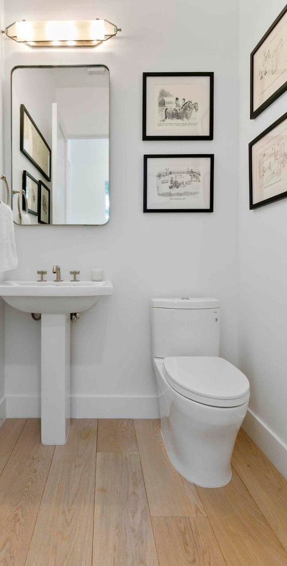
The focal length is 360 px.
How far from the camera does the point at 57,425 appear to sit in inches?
67.6

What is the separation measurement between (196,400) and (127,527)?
476 mm

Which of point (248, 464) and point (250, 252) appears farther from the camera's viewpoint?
point (250, 252)

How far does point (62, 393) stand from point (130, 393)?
1.56ft

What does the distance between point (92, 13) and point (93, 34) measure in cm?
16

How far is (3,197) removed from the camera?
196 cm

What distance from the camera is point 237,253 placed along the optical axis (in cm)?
205

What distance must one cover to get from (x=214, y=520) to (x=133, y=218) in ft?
4.70

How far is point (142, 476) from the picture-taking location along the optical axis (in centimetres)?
149

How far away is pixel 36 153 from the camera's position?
1.96 m

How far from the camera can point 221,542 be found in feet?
3.78

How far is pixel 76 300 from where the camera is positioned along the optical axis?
5.29ft

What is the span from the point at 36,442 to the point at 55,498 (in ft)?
1.47

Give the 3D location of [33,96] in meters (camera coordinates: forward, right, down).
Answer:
(1.95, -0.61, -1.03)

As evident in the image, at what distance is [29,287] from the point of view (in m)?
1.54

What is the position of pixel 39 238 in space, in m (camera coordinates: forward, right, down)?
(1.99, -0.58, -0.25)

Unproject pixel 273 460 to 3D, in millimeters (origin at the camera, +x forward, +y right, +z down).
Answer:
(1593, 573, 778)

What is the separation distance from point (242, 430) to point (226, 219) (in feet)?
3.78

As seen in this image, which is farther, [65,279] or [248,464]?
[65,279]

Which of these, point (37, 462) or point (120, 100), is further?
point (120, 100)

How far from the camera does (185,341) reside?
6.02 ft
